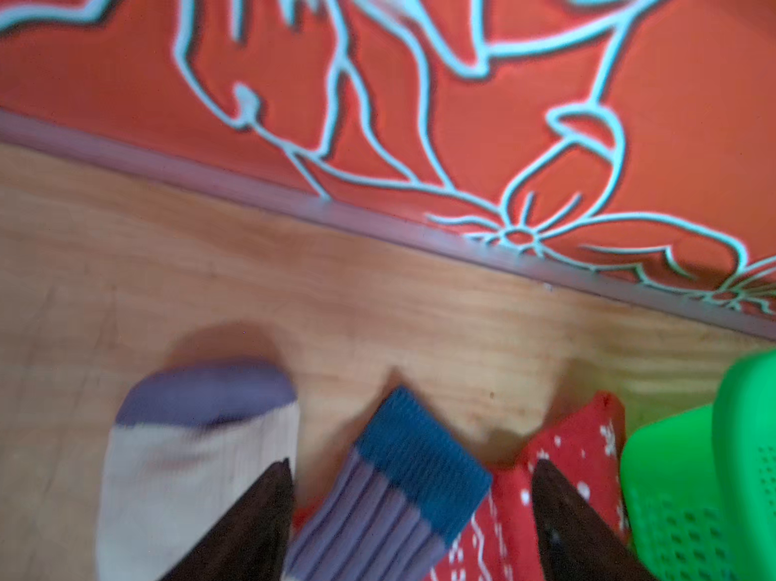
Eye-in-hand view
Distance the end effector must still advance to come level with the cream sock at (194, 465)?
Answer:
Around 1.8 inches.
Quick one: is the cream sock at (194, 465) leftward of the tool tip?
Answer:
Yes.
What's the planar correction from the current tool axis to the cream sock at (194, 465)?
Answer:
4.0 inches left / 2.2 inches down.
